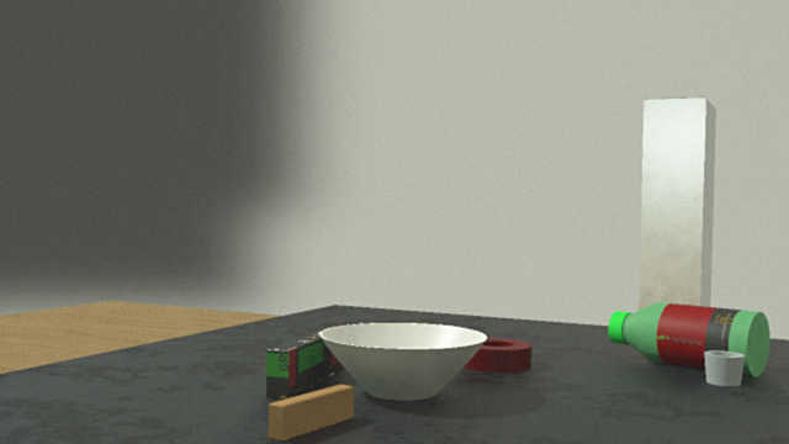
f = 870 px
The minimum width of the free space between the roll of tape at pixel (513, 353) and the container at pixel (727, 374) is 0.14 m.
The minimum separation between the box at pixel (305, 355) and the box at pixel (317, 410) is 0.06 m.
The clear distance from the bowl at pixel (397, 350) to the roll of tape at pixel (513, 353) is 0.05 m.
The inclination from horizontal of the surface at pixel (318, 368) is 90°.
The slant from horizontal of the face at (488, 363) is 90°.
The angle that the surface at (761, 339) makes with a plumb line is 0°.
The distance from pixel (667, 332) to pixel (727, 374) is 0.08 m.
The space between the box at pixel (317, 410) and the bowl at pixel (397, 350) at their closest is 0.03 m.
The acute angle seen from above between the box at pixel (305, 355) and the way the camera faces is 16°.
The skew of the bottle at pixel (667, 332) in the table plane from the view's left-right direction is 42°.
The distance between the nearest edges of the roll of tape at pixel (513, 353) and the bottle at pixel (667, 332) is 0.09 m.
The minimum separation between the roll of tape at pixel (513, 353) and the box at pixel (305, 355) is 0.10 m.
